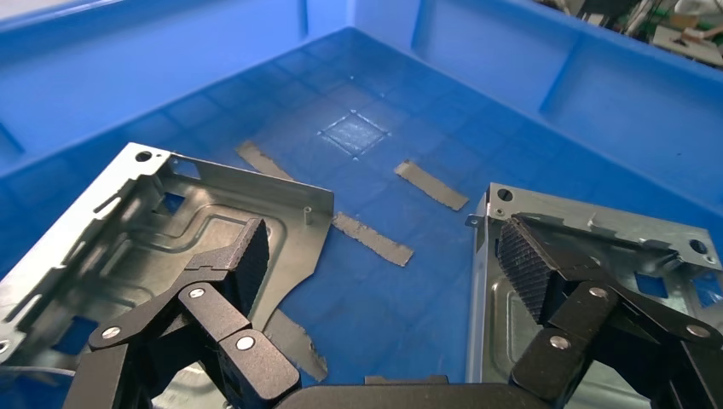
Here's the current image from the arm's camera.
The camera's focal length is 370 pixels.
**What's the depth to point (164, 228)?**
238 mm

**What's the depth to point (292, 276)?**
235 mm

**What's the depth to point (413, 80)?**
377 mm

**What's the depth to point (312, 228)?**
257 mm

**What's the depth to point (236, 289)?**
116 mm

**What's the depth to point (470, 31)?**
347 mm

